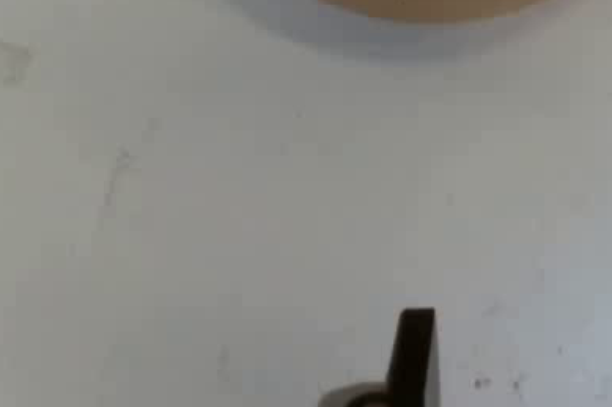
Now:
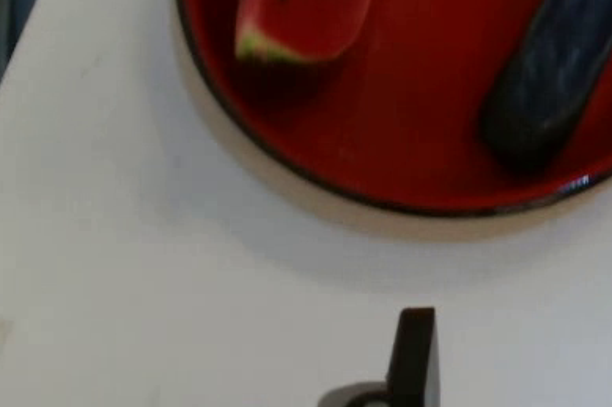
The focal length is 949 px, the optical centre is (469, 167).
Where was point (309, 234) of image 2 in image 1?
[300, 6]
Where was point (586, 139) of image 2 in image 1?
out of view
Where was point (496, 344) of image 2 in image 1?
[457, 110]
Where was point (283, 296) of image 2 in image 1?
[274, 55]
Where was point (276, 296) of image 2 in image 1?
[267, 54]
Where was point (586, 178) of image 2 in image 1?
out of view
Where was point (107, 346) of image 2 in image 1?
[117, 82]
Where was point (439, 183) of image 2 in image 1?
out of view
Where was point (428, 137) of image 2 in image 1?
out of view
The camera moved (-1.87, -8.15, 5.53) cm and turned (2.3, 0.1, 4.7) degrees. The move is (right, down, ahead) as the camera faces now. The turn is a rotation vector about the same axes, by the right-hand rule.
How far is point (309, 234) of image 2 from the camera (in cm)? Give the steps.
Same point in image 1: (300, 6)
Lens distortion: small
Without the rotation = (300, 6) rotated by (-2.3, -0.1, -4.7) degrees = (288, 59)
Parallax in y = 59 − 234 = -175 px
Pixels from centre = 59 − 167 = -108 px
Depth = (focal length × move down − pixels from centre × move ahead) ÷ parallax = (949 × (-8.15) − (-108) × 5.53) ÷ (-175) = (-7734.35 − (-597.24)) ÷ (-175) = -7137.11 ÷ (-175) = 40.8 cm
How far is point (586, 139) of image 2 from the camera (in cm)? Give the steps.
Same point in image 1: out of view, so can't triangulate
Depth ≈ 41.1 cm
